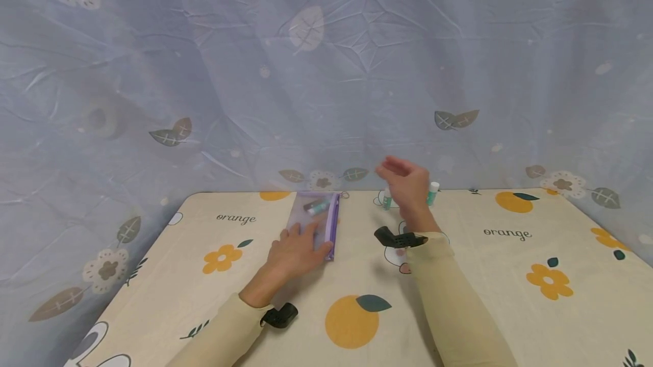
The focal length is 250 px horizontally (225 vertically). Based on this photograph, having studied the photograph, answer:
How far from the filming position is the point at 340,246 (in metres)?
0.52

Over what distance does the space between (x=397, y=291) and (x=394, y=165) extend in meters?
0.26

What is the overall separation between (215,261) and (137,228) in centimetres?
20.5

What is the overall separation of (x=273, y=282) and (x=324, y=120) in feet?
1.20

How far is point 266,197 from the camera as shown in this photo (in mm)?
663

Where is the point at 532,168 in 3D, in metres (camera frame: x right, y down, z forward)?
(0.534, -0.042, 0.639)

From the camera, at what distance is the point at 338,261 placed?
0.49 metres

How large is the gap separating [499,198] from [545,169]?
14.7 centimetres

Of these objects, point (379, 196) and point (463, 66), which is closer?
point (463, 66)

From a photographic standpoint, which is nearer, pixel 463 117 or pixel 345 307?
pixel 345 307

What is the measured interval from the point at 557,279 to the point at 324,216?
465mm

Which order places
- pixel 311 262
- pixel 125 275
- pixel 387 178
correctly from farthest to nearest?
pixel 125 275, pixel 387 178, pixel 311 262

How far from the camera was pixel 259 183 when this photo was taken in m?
0.68

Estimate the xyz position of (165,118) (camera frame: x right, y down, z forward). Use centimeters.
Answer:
(-33.8, -14.9, 51.5)

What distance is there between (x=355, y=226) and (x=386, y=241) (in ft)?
0.58

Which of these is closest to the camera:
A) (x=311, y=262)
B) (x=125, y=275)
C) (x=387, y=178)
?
(x=311, y=262)

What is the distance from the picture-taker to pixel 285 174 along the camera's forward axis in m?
0.65

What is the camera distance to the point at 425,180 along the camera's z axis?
43.4 cm

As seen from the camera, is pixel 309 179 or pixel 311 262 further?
pixel 309 179

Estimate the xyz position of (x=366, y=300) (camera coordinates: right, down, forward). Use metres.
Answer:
(0.070, 0.227, 0.427)

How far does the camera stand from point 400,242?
390mm

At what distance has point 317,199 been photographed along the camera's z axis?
619 millimetres

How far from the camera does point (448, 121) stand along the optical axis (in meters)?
0.54
